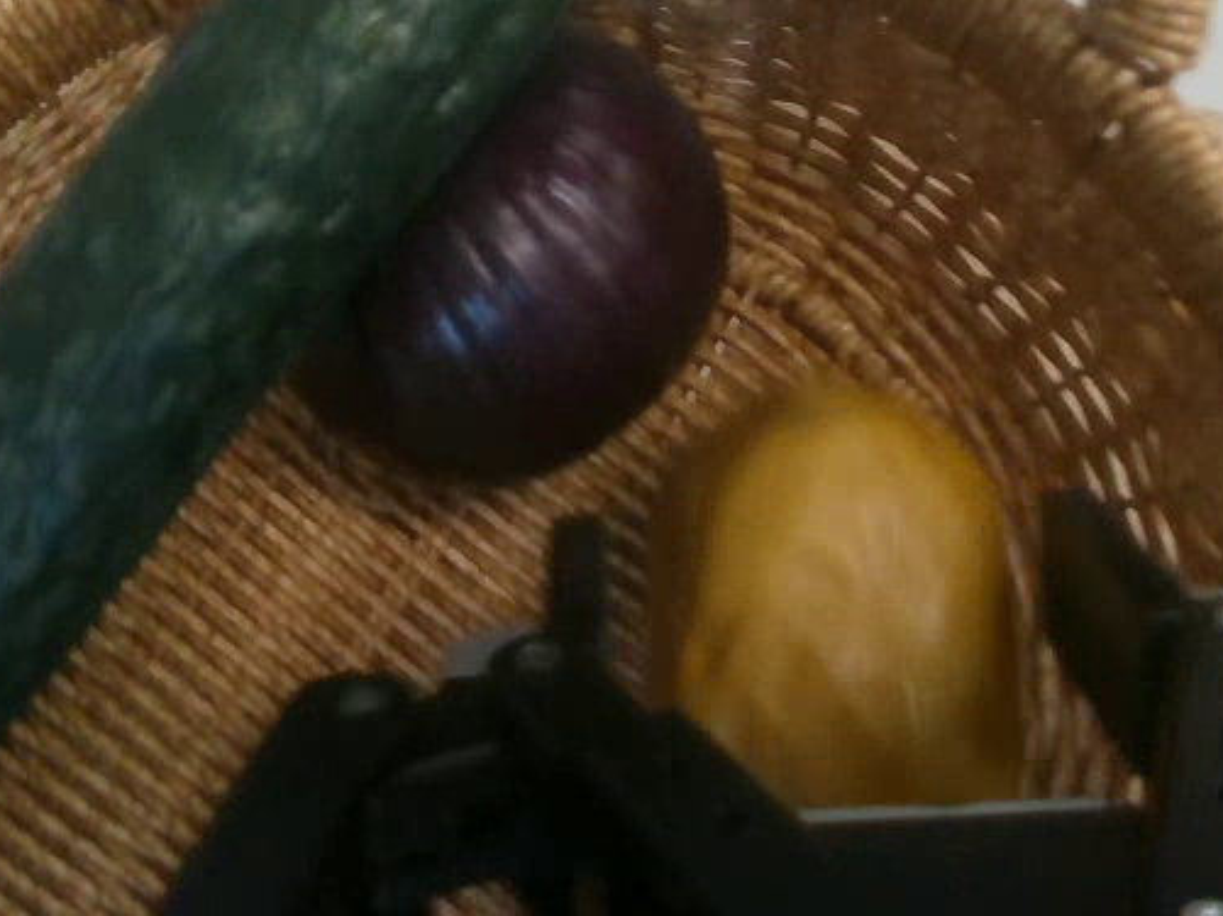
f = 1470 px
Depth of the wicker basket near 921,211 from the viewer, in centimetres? 26.0 cm
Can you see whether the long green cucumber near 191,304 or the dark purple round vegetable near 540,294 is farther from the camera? the dark purple round vegetable
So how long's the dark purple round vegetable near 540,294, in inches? 2.9 in
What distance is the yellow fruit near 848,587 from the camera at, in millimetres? 199 mm
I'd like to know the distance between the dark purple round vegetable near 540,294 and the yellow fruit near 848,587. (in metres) 0.064 m
